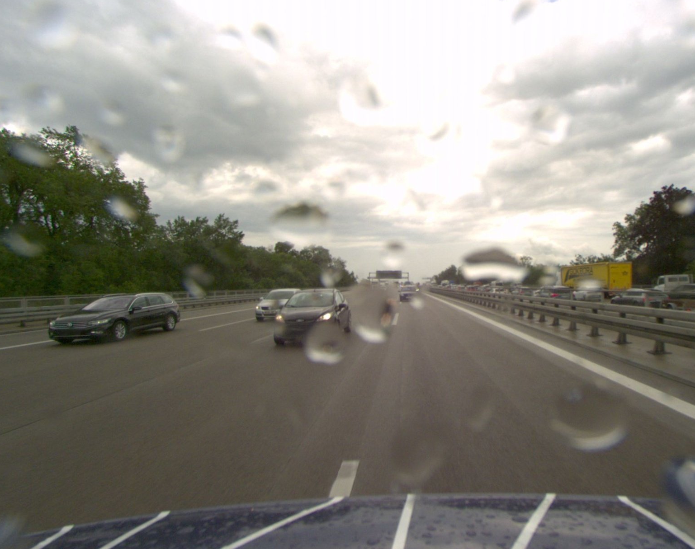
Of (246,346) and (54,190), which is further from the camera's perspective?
(54,190)

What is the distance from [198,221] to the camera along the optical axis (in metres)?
50.2

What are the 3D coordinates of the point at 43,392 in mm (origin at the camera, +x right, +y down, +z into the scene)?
(-4999, 2013, 7803)

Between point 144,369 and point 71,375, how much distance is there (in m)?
1.25

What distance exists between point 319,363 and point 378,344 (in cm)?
264

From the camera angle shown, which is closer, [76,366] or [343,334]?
[76,366]

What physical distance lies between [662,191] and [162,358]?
2873 inches

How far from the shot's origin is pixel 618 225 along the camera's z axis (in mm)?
70004

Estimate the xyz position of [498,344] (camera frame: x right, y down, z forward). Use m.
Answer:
(3.93, 1.79, 9.97)

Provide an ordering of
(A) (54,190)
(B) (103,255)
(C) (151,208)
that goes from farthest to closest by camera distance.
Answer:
(C) (151,208) > (B) (103,255) > (A) (54,190)

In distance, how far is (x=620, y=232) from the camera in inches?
2788

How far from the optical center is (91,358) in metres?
11.4

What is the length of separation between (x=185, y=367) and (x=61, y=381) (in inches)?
81.0

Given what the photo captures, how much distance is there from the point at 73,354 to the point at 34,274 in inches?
877

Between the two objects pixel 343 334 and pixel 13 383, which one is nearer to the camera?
pixel 13 383

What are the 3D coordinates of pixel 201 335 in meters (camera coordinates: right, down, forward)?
(-5.02, 2.24, 15.77)

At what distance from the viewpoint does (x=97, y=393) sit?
24.4 feet

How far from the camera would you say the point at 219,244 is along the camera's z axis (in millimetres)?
51030

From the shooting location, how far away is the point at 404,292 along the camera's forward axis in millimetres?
36610

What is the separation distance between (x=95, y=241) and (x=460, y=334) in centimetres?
3577

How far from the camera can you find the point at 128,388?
7688 millimetres

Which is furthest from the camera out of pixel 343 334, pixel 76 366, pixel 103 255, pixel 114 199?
pixel 114 199

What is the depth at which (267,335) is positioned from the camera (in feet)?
48.7
